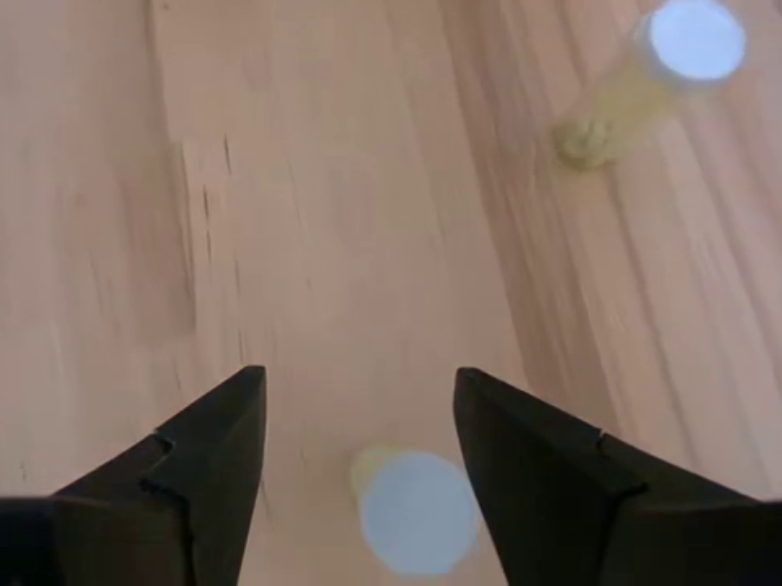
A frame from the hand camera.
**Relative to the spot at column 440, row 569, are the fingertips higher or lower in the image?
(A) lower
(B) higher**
(B)

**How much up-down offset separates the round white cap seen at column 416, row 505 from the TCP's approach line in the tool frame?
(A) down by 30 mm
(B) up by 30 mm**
(A)

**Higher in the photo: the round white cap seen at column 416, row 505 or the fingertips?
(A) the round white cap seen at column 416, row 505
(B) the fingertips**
(B)

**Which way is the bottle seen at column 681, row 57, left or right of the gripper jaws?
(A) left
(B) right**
(B)

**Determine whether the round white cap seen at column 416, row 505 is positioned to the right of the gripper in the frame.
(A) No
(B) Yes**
(B)

